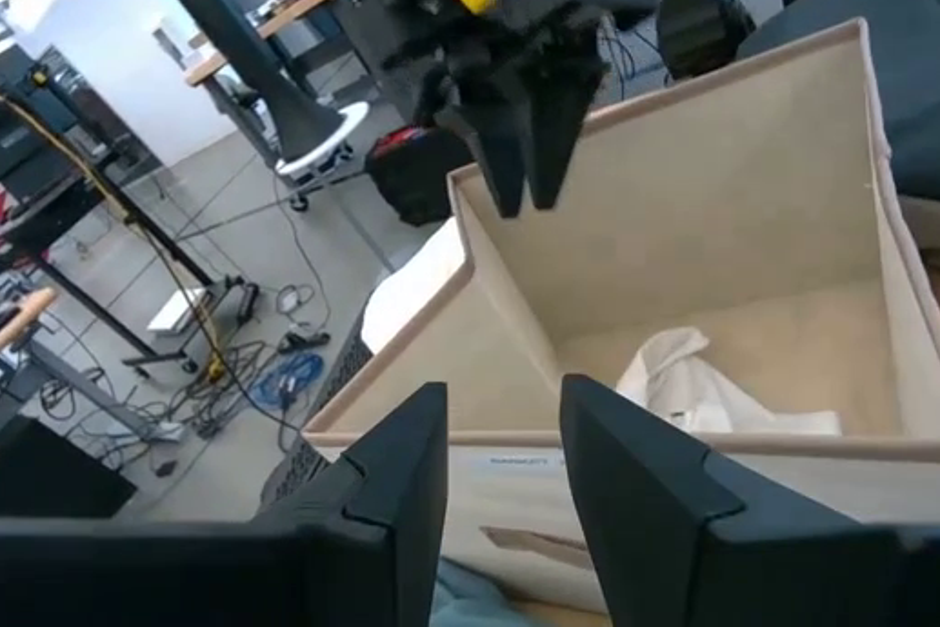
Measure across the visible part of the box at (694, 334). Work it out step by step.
True size ≈ 28.6 cm
Endpoints: (312, 444), (922, 269)
Size in the image = √((922 - 312)² + (444 - 269)²) = 635 px
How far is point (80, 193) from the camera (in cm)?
257.0
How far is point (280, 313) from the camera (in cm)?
285.5
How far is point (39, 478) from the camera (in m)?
2.347
